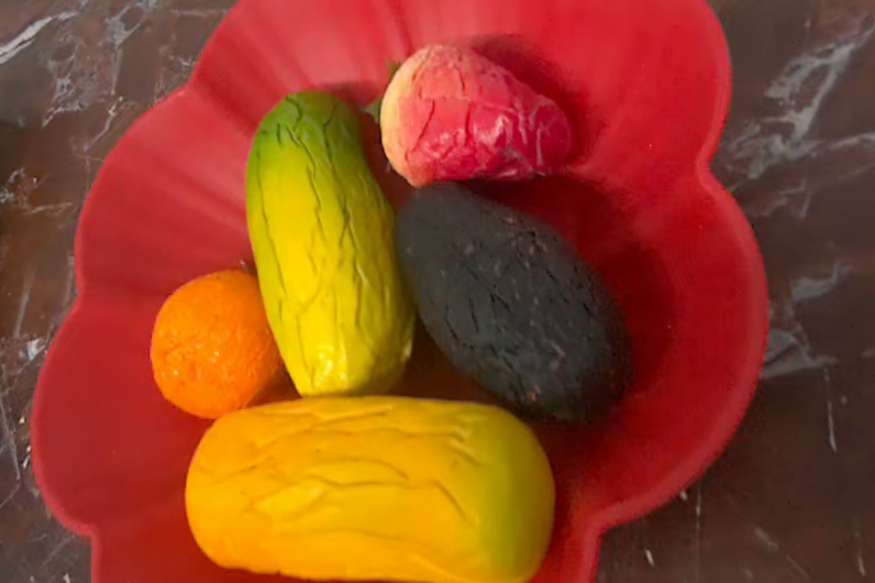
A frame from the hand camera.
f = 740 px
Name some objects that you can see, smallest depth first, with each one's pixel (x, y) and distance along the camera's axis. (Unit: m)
1. black toy avocado: [502, 295]; 0.202 m
2. yellow-green toy fruit: [340, 311]; 0.231 m
3. pink toy fruit: [449, 112]; 0.244 m
4. orange toy fruit: [214, 352]; 0.253 m

